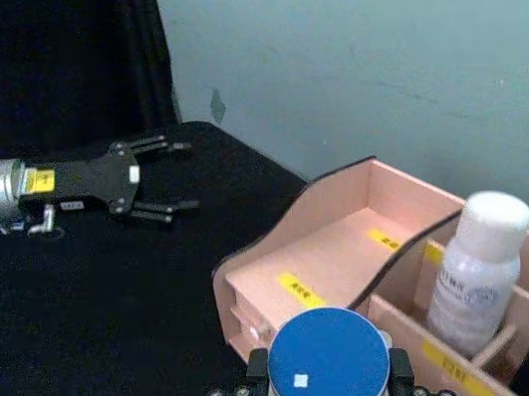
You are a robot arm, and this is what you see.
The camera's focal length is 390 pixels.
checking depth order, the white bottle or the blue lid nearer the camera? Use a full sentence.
Of the white bottle and the blue lid, the one in front from the camera's view is the blue lid.
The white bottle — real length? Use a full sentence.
Taking its longest dimension, the white bottle measures about 0.101 metres.
